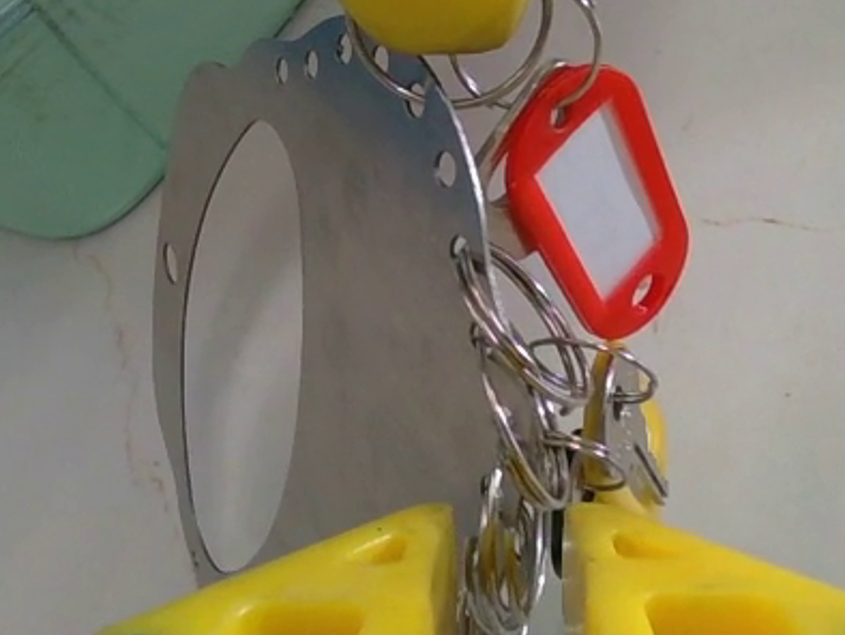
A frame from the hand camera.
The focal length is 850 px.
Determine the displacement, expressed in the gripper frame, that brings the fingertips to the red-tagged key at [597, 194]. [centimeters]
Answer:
The fingertips will meet the red-tagged key at [597, 194] after a gripper-frame move of 1.1 cm to the right, 3.2 cm up and 2.5 cm forward.
